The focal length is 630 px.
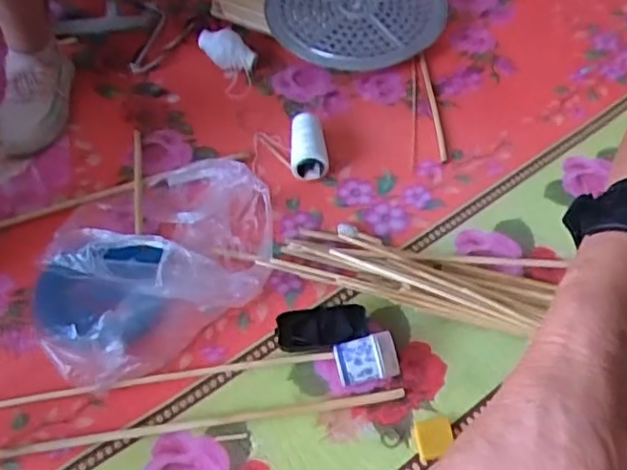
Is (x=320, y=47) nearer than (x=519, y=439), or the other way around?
(x=519, y=439)

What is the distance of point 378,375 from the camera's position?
706mm

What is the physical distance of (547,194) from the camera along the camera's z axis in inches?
35.37

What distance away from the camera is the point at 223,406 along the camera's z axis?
0.715 metres

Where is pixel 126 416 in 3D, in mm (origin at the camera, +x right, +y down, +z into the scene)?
(-208, 203, 704)

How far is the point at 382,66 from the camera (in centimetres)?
108.5

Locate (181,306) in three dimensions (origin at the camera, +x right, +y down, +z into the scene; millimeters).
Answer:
(-160, 86, 763)

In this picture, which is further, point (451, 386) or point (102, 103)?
point (102, 103)

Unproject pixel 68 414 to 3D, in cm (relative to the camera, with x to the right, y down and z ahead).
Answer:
(-27.2, 19.9, 70.3)

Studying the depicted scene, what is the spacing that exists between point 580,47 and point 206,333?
33.98 inches

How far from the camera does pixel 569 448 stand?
20.9cm

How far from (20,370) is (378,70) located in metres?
0.718

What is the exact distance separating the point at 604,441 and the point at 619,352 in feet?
0.129

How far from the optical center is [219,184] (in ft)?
2.836

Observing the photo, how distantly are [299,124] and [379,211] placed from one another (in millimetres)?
183

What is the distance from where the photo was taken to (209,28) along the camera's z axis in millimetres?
1041

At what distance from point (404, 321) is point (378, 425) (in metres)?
0.134

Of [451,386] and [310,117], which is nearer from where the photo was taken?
[451,386]

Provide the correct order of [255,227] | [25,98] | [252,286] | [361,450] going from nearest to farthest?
[361,450] → [252,286] → [255,227] → [25,98]

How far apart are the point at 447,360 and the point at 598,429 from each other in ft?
1.735

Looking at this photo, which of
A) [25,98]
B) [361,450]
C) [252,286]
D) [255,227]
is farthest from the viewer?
[25,98]

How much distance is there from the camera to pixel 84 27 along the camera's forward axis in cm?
106.3

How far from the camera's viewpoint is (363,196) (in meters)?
0.904
